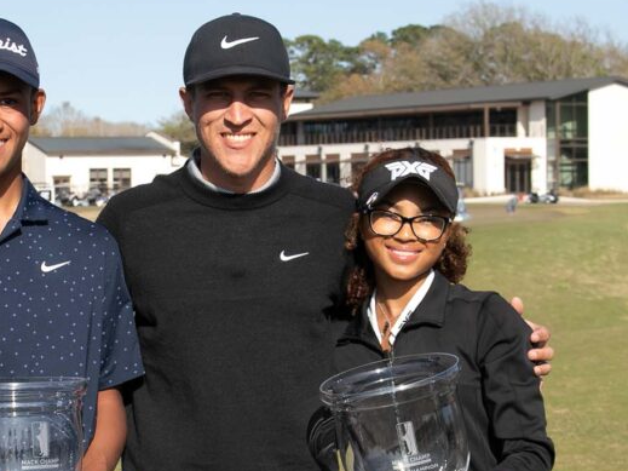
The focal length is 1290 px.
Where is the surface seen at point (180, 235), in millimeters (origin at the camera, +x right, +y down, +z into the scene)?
(-413, 0, 3984)

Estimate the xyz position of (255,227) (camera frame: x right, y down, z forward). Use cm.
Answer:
(-18, -3, 399)

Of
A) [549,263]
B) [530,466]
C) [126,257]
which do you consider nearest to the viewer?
[530,466]

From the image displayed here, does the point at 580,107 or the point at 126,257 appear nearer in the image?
the point at 126,257

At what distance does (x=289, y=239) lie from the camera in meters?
3.99

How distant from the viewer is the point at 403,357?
11.1ft

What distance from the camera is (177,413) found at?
151 inches

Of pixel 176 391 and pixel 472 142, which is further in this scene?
pixel 472 142

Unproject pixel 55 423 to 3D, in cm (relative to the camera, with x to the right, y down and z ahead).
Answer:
(-60, 44, 296)

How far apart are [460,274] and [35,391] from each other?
4.55ft

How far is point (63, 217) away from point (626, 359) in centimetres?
1136

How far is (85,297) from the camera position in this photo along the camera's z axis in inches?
132

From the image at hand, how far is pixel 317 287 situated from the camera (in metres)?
3.93

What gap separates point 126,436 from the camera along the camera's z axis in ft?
12.1

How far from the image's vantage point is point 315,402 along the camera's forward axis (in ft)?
12.6

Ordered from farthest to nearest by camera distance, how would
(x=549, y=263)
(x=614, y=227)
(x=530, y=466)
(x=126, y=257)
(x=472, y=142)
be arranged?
(x=472, y=142)
(x=614, y=227)
(x=549, y=263)
(x=126, y=257)
(x=530, y=466)

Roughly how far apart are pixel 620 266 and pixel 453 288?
22417 millimetres

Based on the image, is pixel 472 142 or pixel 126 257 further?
pixel 472 142

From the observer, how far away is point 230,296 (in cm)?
389

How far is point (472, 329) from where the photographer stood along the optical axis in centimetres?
348

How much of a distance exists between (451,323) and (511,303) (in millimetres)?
303

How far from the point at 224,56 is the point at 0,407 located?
1424 millimetres

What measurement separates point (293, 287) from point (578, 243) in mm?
23630
